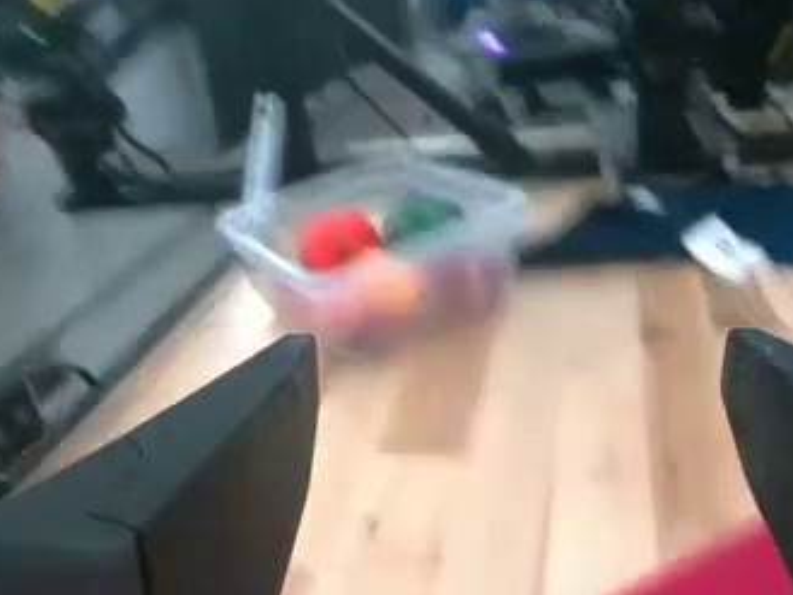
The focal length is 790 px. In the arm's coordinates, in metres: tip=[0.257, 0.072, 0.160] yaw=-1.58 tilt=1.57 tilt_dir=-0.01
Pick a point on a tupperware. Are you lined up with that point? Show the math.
Tupperware: pixel (386, 261)
Spot straight below the gripper: below the picture
Error right in the picture ≈ -0.058 m
Error up in the picture ≈ 0.306 m
Picture right, in the arm's axes = (cos(yaw), sin(yaw)) = (cos(-1.58), sin(-1.58)) = (-0.009, -1.000)
Picture up, in the arm's axes = (-sin(yaw), cos(yaw)) = (1.000, -0.009)
Move = error right * picture right + error up * picture up = -0.058 * (-0.009, -1.000) + 0.306 * (1.000, -0.009) = (0.307, 0.055) m
Goal = tip + move = (0.257, 0.072) + (0.307, 0.055) = (0.564, 0.127) m
Distance to move = sqrt(0.307^2 + 0.055^2) = 0.312 m
Lined up (within 0.02 m)? 0.312 >= 0.02, so no
